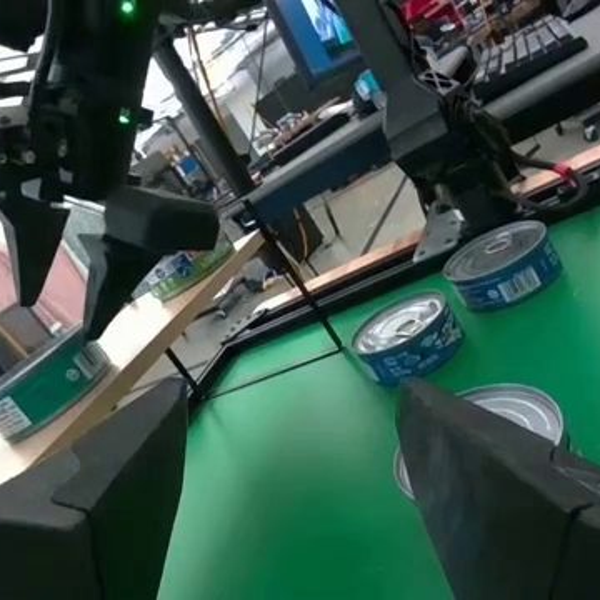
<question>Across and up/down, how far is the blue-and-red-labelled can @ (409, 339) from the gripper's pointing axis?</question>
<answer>Right: 11.2 centimetres, down: 10.7 centimetres.</answer>
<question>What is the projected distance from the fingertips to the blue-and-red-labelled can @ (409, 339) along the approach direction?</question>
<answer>27.7 centimetres.</answer>
